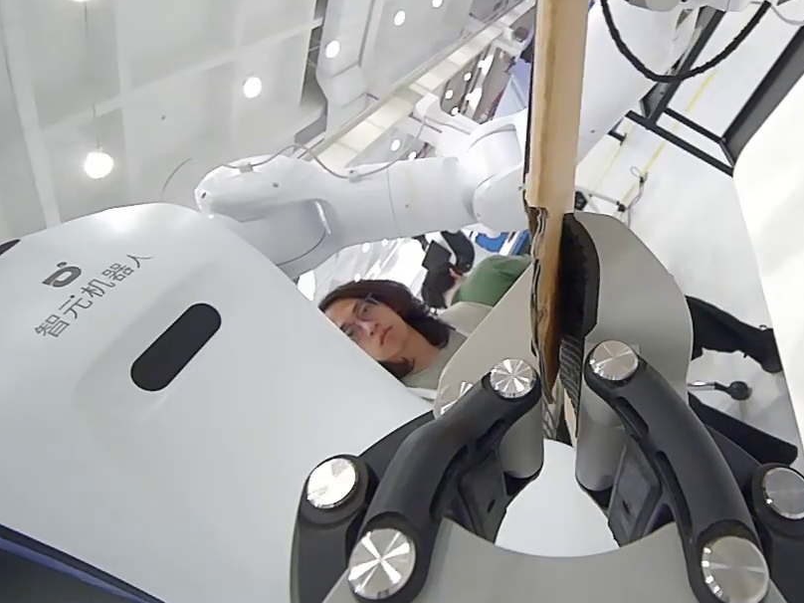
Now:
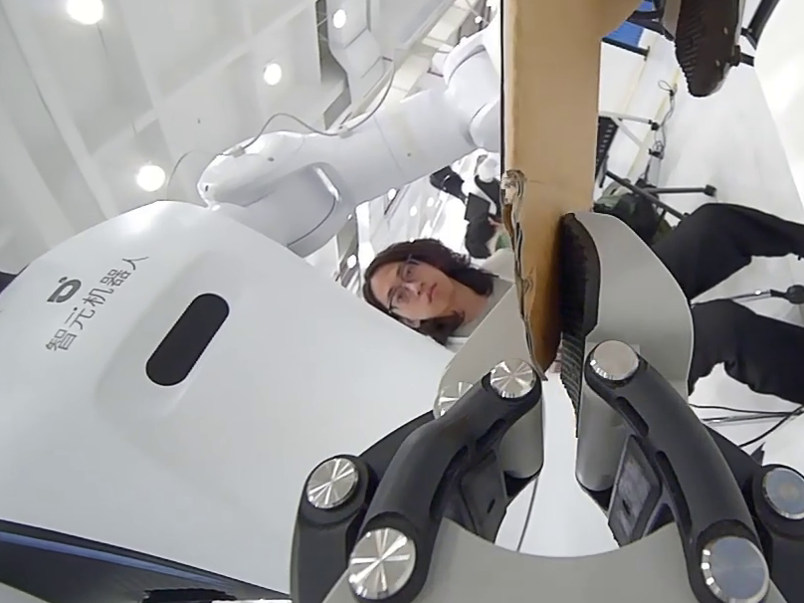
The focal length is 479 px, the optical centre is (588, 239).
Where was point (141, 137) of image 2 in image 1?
[99, 122]
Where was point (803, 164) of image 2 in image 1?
[772, 270]
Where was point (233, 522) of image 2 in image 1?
[186, 545]
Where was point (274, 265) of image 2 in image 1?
[269, 286]
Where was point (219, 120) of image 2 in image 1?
[183, 121]
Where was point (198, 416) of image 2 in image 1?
[173, 428]
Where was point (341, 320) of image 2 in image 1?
[323, 352]
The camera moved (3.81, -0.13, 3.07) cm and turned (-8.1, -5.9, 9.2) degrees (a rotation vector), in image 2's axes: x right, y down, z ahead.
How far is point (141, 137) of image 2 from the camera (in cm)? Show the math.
In image 1: (99, 122)
Lens distortion: too large to triangulate
Depth ≈ 301.4 cm
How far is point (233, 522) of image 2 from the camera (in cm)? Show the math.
In image 1: (186, 545)
Lens distortion: too large to triangulate
Depth ≈ 27.8 cm
